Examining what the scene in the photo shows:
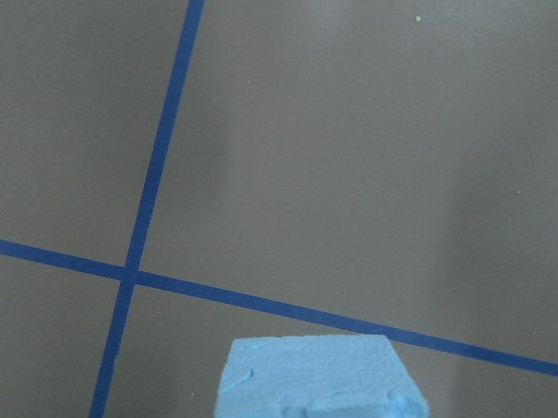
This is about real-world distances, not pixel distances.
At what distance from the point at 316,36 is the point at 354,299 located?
193 millimetres

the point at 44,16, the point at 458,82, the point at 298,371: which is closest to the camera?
the point at 298,371

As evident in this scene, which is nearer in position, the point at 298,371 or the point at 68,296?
the point at 298,371

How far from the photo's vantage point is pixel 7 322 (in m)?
0.303

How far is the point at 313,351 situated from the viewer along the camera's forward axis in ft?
0.331

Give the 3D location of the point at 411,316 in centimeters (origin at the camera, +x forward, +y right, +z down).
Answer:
(32.9, 10.1, 8.2)

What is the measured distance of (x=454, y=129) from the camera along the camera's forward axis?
0.322 meters

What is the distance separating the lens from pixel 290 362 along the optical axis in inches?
3.80

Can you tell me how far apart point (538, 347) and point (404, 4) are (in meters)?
0.283

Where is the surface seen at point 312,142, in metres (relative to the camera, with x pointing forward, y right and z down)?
(0.314, 0.024, -0.048)

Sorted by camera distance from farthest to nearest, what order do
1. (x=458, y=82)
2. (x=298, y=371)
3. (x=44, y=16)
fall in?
1. (x=458, y=82)
2. (x=44, y=16)
3. (x=298, y=371)

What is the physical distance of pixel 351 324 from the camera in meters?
0.326

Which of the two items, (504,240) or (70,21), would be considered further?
(504,240)

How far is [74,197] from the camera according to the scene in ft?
0.988

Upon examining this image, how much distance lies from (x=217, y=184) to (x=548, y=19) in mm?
273

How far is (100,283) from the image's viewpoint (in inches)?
12.08

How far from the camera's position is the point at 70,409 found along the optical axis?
31.1 centimetres

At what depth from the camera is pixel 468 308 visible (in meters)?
0.333

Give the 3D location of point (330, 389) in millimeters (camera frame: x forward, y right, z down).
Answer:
(87, 10, 36)

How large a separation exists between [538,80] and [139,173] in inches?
11.85

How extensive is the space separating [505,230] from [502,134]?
7.3 centimetres

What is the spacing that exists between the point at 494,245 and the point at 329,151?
148mm

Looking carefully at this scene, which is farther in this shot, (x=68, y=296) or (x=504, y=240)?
(x=504, y=240)
